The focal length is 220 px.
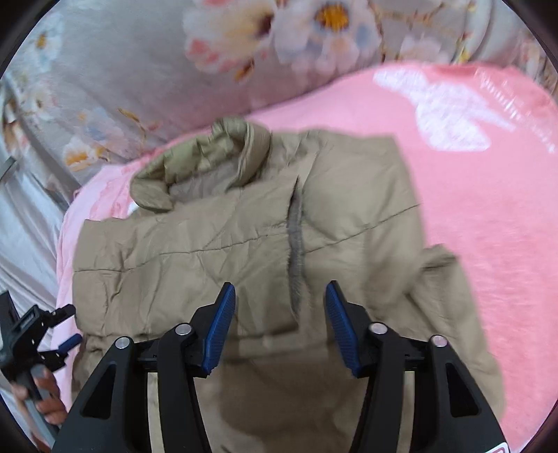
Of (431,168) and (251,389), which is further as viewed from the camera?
(431,168)

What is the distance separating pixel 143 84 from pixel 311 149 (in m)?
0.380

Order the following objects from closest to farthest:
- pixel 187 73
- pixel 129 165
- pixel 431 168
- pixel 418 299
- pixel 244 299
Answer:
pixel 418 299
pixel 244 299
pixel 431 168
pixel 187 73
pixel 129 165

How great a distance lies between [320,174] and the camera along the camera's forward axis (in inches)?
6.87

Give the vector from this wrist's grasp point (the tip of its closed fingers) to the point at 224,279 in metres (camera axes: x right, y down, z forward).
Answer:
(-0.040, -0.005, 0.016)

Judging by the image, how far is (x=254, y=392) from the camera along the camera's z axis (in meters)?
0.104

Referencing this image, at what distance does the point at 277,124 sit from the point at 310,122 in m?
0.062

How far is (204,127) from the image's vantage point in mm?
438

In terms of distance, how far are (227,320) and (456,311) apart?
0.131 m

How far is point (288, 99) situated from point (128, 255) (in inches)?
15.99

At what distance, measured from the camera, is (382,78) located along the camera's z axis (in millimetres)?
301

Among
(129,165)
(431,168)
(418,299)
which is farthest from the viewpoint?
(129,165)

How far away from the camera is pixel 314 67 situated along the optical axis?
31.9 centimetres

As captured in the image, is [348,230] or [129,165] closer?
[348,230]

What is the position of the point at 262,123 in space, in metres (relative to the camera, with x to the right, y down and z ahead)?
(-0.032, -0.194, 0.341)

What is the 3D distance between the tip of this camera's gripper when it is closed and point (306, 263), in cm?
3.0

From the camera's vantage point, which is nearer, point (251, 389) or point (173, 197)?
point (251, 389)

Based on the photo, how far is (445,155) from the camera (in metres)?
0.170

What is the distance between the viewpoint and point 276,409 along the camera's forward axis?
9.4 cm

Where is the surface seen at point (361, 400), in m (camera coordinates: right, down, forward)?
(0.043, 0.088, 0.083)

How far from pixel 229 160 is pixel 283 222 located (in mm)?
180

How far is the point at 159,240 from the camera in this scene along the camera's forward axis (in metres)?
0.186

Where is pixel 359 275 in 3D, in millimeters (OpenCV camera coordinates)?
(50, 26, 129)

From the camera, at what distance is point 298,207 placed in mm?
176

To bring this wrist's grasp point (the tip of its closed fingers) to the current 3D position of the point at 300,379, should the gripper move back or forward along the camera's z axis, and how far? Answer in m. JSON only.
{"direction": "back", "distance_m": 0.027}

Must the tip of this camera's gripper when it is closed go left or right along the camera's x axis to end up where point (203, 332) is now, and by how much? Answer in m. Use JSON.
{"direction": "left", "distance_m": 0.032}

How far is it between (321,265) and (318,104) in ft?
0.993
